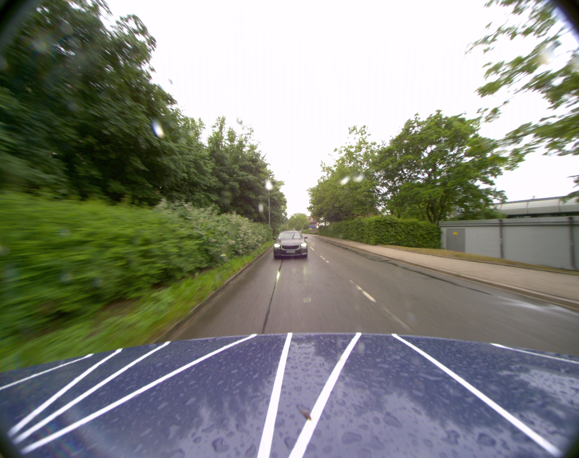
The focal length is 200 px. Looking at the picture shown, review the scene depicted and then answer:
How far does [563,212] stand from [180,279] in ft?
116

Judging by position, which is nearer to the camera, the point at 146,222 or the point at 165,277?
the point at 165,277

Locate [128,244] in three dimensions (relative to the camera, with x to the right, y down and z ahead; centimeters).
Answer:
(-300, 26, 377)

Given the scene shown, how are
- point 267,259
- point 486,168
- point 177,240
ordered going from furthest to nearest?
1. point 486,168
2. point 267,259
3. point 177,240

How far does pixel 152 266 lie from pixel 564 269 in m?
19.1

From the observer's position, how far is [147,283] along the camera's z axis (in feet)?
12.9

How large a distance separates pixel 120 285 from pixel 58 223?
1.45 m

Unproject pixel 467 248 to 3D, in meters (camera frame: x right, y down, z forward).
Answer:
(13.99, 1.39, 16.06)

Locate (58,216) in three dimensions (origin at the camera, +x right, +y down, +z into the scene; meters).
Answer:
(-4.27, -0.28, 3.74)

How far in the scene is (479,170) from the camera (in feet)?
58.9

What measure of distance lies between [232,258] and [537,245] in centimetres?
1754

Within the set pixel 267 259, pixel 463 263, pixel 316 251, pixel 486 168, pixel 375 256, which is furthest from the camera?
pixel 486 168

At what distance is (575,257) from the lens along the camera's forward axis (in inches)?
422

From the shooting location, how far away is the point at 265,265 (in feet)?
32.2

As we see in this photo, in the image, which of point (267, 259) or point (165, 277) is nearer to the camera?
point (165, 277)

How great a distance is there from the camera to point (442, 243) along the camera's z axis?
18199mm

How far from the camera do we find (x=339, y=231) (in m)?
29.8

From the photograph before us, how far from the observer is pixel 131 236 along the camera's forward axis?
12.7 feet

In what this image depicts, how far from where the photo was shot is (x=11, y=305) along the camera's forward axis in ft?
7.68

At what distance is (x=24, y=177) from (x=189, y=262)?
414cm

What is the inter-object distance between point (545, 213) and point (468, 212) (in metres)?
11.8

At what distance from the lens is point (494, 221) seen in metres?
17.0

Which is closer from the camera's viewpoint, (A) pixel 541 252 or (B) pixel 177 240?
(B) pixel 177 240
